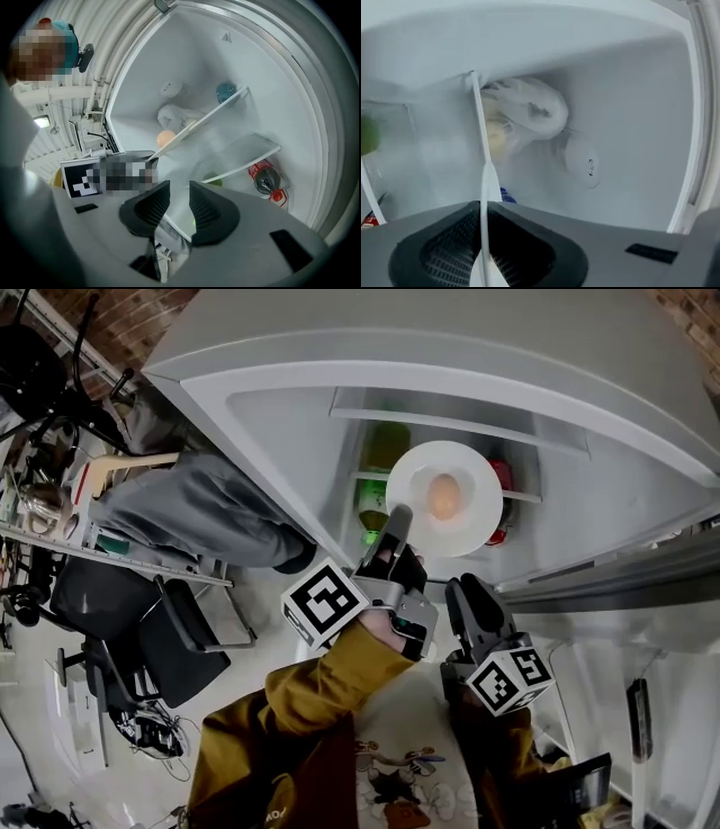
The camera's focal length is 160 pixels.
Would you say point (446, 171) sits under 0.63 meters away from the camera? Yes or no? yes
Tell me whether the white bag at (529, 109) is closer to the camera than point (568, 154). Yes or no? yes
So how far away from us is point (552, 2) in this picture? It's 0.069 meters away.
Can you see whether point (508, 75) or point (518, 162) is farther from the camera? It would be point (518, 162).
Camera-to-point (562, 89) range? About 0.346 meters.
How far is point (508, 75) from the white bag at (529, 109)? Close to 0.083 meters.
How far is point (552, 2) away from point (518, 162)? Best guess: 0.470 meters.
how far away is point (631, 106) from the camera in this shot I'd estimate 0.235 meters.
